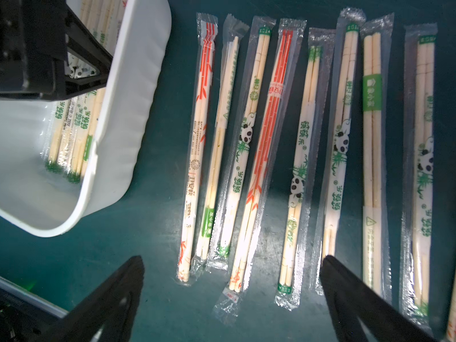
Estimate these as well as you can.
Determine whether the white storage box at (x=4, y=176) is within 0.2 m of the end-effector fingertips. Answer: no
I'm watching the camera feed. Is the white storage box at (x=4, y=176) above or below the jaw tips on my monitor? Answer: above
